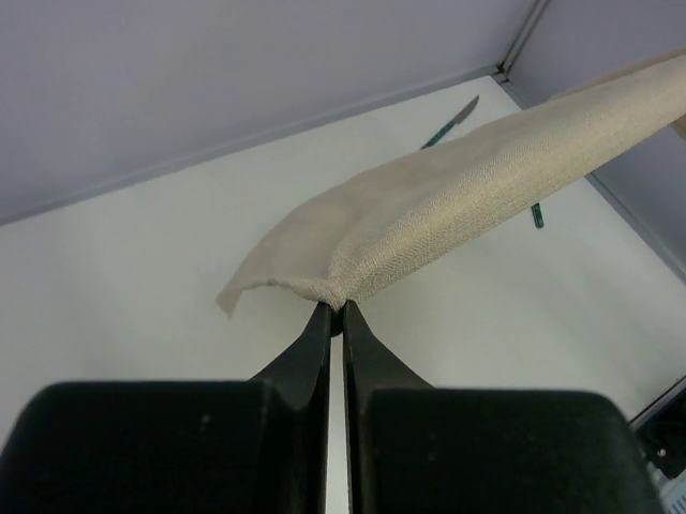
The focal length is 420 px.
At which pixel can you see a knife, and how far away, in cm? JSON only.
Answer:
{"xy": [461, 115], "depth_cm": 88.1}

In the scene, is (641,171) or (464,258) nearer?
(464,258)

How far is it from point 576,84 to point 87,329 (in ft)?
3.37

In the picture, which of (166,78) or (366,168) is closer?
(166,78)

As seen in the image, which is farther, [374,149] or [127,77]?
[374,149]

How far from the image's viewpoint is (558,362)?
0.66 meters

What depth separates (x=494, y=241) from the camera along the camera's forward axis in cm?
74.7

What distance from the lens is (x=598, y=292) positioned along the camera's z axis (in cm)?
73.0

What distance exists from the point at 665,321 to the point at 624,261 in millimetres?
121

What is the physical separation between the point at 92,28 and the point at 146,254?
303 mm

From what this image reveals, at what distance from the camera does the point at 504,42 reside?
3.096ft

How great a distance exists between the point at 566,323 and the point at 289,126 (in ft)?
1.96

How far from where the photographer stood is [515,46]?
3.145ft

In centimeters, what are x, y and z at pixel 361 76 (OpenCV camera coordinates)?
(3.3, -34.6, 79.4)

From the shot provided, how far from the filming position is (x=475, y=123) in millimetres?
881

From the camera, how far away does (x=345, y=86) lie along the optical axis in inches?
31.10

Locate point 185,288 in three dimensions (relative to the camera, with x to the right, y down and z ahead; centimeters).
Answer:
(-23.4, 4.3, 62.1)

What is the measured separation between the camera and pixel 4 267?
0.60 m

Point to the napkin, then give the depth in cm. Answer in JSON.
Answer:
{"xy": [450, 203], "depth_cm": 15.9}
